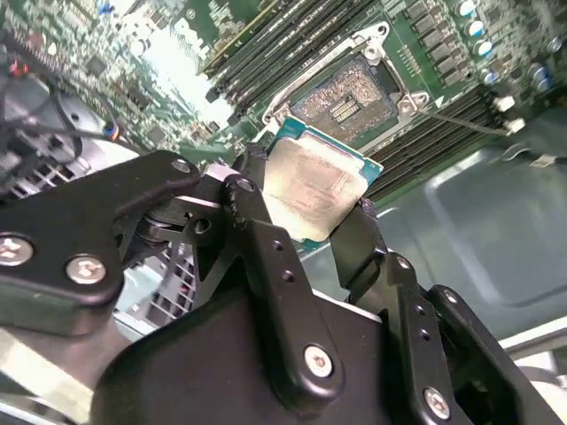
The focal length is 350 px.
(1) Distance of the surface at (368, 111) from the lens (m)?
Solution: It's 0.246 m away.
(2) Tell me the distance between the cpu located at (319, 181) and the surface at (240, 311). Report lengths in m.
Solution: Just about 0.081 m.
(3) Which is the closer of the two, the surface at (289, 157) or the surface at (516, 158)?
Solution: It's the surface at (289, 157).
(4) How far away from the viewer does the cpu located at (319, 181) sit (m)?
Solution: The cpu located at (319, 181) sits about 0.143 m away.
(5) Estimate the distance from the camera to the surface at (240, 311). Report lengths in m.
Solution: The camera is 0.073 m from the surface at (240, 311).
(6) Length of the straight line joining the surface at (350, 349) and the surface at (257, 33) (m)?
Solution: ~0.204 m
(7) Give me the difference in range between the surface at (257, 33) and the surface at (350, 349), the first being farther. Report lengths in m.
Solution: Estimated 0.142 m.
